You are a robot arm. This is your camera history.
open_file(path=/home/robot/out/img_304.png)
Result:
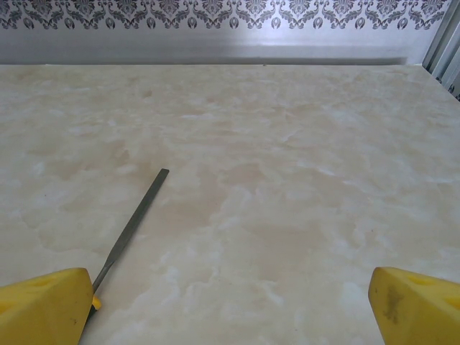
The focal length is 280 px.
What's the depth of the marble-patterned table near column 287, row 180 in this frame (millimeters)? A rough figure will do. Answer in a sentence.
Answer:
From the lens, the marble-patterned table near column 287, row 180 is about 240 mm away.
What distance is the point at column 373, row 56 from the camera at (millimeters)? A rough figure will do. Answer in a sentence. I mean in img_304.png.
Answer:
The distance from the camera to the point at column 373, row 56 is 426 mm.
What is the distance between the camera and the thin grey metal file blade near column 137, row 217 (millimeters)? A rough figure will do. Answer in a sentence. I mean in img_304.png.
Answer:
Measured from the camera, the thin grey metal file blade near column 137, row 217 is 211 mm away.
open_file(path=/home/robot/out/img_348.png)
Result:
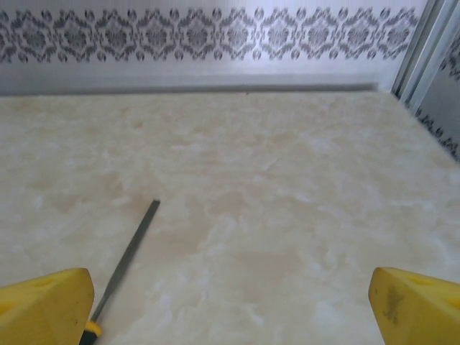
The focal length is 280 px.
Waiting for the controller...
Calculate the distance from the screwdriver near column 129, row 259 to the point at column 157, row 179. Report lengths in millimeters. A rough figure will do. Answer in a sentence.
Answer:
A string stretched from the screwdriver near column 129, row 259 to the point at column 157, row 179 would measure 92 mm.
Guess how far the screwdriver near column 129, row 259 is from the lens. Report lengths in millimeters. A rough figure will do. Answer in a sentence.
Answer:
From the viewpoint of this photo, the screwdriver near column 129, row 259 is 226 mm away.
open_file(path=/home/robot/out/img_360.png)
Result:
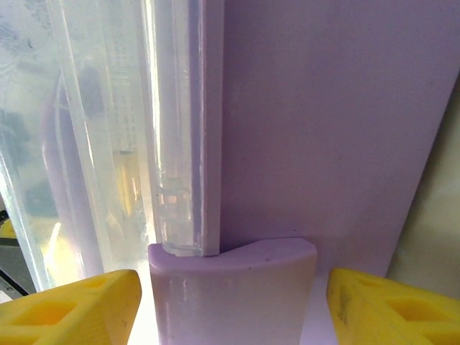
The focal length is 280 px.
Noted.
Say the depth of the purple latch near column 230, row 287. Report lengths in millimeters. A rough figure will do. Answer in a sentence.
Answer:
The distance from the camera to the purple latch near column 230, row 287 is 81 mm.
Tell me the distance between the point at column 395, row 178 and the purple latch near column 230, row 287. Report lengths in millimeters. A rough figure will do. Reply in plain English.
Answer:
Straight-line distance, the point at column 395, row 178 to the purple latch near column 230, row 287: 60 mm.
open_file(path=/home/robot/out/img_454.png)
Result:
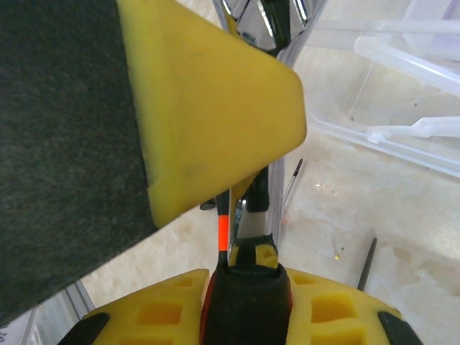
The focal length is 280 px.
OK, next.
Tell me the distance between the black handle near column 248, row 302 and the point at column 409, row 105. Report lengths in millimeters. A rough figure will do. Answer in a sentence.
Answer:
From the black handle near column 248, row 302 to the point at column 409, row 105 it is 179 mm.
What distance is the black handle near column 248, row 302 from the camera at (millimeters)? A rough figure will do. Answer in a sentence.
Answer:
The range from the camera to the black handle near column 248, row 302 is 62 mm.
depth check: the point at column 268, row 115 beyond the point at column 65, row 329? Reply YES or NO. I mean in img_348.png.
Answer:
YES
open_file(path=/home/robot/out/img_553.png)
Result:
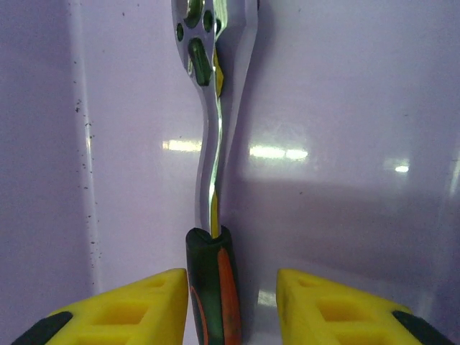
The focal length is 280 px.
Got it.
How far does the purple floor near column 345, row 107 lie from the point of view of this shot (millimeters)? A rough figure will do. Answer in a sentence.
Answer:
The purple floor near column 345, row 107 appears at a camera distance of 87 mm.
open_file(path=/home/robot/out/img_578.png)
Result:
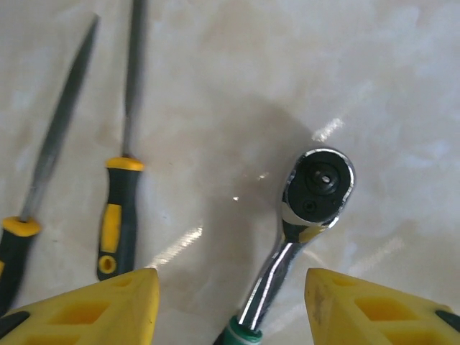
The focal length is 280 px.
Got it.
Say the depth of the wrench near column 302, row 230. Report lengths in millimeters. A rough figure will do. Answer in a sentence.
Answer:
The wrench near column 302, row 230 sits 115 mm from the camera.
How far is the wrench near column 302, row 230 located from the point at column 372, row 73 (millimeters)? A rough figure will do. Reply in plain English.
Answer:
Straight-line distance, the wrench near column 302, row 230 to the point at column 372, row 73: 74 mm.
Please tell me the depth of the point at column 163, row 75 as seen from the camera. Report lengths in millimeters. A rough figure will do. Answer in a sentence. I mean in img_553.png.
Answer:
The distance from the camera to the point at column 163, row 75 is 104 mm.
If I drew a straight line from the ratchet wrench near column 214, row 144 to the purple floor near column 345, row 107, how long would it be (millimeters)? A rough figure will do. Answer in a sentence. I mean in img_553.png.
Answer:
The direct distance between the ratchet wrench near column 214, row 144 and the purple floor near column 345, row 107 works out to 42 mm.
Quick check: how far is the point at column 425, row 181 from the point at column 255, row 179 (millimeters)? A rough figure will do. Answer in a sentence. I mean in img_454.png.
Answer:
The straight-line distance between the point at column 425, row 181 and the point at column 255, row 179 is 150 mm.
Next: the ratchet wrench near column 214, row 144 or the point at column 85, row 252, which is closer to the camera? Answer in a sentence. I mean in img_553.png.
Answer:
Of the ratchet wrench near column 214, row 144 and the point at column 85, row 252, nearest the camera position is the ratchet wrench near column 214, row 144.
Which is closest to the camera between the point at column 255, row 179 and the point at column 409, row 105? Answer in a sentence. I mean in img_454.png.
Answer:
From the camera's viewpoint, the closer of the point at column 255, row 179 and the point at column 409, row 105 is the point at column 255, row 179.
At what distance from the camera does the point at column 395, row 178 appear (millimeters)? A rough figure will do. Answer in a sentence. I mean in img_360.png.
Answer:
The z-distance from the camera to the point at column 395, row 178 is 87 mm.
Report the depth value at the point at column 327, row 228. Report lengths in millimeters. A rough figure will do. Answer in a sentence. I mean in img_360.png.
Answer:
Measured from the camera, the point at column 327, row 228 is 90 mm away.
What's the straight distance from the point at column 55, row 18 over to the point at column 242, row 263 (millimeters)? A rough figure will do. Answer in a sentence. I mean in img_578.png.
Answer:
A straight line from the point at column 55, row 18 to the point at column 242, row 263 would be 160 mm long.
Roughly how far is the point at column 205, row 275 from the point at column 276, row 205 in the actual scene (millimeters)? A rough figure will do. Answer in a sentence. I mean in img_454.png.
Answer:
The distance of the point at column 205, row 275 from the point at column 276, row 205 is about 30 mm.
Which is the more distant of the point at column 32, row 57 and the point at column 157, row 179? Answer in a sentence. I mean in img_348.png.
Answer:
Between the point at column 32, row 57 and the point at column 157, row 179, the greater distance from the camera belongs to the point at column 32, row 57.
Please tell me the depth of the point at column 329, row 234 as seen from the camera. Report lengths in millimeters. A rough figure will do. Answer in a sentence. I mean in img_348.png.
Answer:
In camera coordinates, the point at column 329, row 234 has a depth of 244 mm.
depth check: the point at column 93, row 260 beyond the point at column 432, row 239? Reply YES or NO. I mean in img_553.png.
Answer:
YES
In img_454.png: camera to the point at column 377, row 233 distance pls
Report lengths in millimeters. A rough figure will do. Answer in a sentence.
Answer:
The range from the camera to the point at column 377, row 233 is 183 mm.
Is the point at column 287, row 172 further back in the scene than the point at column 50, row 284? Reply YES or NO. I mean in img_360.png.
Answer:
NO
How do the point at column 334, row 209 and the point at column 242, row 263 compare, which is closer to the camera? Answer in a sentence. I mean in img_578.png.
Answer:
Of the point at column 334, row 209 and the point at column 242, row 263, the one in front from the camera's view is the point at column 334, row 209.
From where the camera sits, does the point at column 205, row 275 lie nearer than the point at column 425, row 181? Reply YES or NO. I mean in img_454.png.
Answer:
YES
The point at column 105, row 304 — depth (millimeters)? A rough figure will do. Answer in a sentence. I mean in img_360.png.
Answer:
The point at column 105, row 304 sits 72 mm from the camera.
